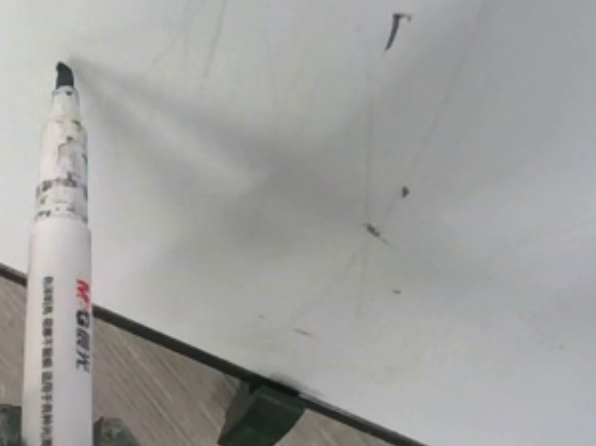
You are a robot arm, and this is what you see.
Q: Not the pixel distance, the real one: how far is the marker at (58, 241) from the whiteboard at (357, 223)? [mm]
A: approx. 66 millimeters
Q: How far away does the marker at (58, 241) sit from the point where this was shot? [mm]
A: approx. 128 millimeters
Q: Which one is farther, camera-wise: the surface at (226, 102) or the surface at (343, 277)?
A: the surface at (343, 277)
